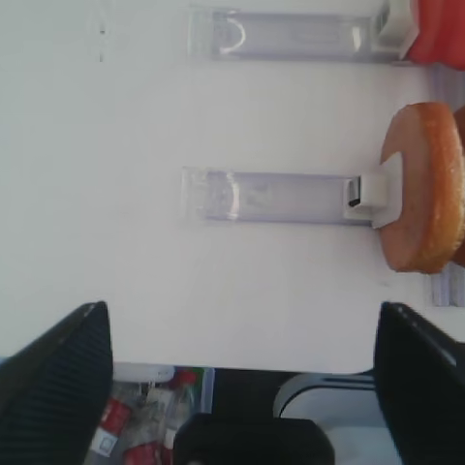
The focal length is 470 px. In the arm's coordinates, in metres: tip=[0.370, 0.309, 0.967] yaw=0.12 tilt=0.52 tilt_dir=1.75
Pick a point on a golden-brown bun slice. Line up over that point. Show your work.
Golden-brown bun slice: at (420, 241)
Spot straight below the gripper: (249, 296)
Gap right in the picture: about 0.083 m
Gap up in the picture: about 0.028 m
Picture right, in the arm's axes = (cos(yaw), sin(yaw)) = (cos(0.12), sin(0.12)) = (0.993, 0.120)
Picture up, in the arm's axes = (-sin(yaw), cos(yaw)) = (-0.120, 0.993)
Move = gap right * picture right + gap up * picture up = 0.083 * (0.993, 0.120) + 0.028 * (-0.120, 0.993) = (0.079, 0.038) m
Target = tip + move = (0.370, 0.309) + (0.079, 0.038) = (0.449, 0.347) m
Length of the move = sqrt(0.079^2 + 0.038^2) = 0.088 m
Lined up before the move (within 0.02 m)? 0.088 >= 0.02, so no
